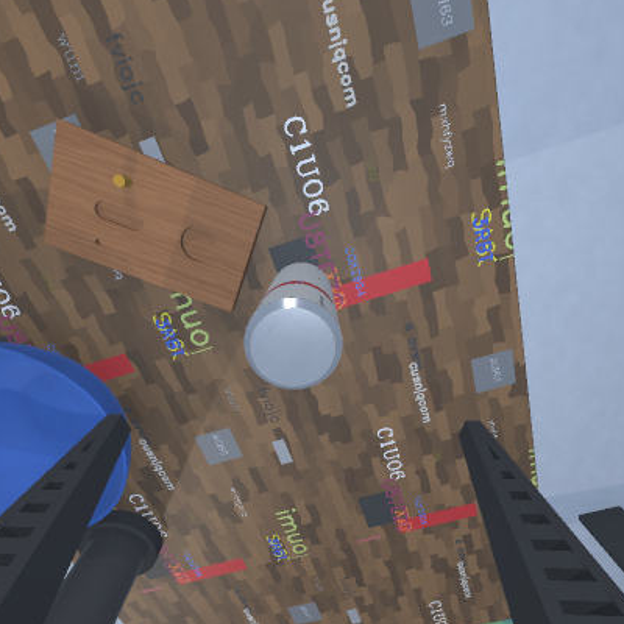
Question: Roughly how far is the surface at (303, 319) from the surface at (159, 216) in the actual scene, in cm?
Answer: Approx. 17.2 cm.

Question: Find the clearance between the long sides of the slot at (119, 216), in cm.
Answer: Approx. 1.3 cm.

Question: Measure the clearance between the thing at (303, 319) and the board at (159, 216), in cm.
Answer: Approx. 2.5 cm.

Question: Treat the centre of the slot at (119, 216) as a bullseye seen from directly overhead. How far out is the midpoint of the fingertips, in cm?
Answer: Approx. 15.7 cm.

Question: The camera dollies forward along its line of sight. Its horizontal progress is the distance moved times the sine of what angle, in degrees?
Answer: Approx. 16 degrees.

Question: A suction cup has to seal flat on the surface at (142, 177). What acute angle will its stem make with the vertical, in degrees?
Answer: Approx. 0 degrees.

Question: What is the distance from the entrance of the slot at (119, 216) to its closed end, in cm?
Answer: Approx. 0.4 cm.

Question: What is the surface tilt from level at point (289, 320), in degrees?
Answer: Approx. 0 degrees.

